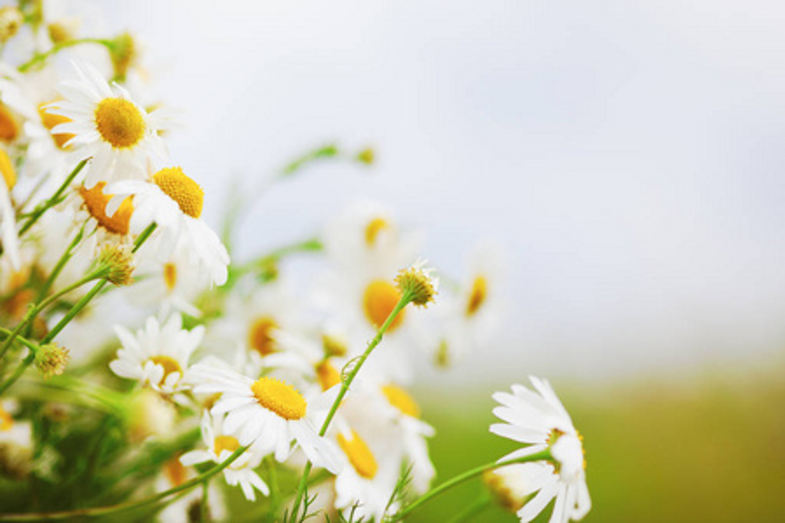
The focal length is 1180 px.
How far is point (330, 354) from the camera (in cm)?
35.3
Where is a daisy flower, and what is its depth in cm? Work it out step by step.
Position in the image: (267, 414)
Edges: (194, 372), (335, 452)
Size in the image = sqrt((335 - 194)^2 + (452 - 372)^2) = 162 px
True size: about 3.9 cm
Depth = focal length * true size / size in the image = 1180 * 3.9 / 162 = 28.4 cm
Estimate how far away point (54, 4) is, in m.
0.39
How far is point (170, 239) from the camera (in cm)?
28.9
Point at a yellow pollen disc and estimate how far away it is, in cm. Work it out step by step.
Position in the image: (279, 398)
Edges: (253, 384), (304, 414)
Size in the image = sqrt((304 - 253)^2 + (414 - 384)^2) = 59 px
True size: about 1.4 cm
Depth = focal length * true size / size in the image = 1180 * 1.4 / 59 = 28.0 cm
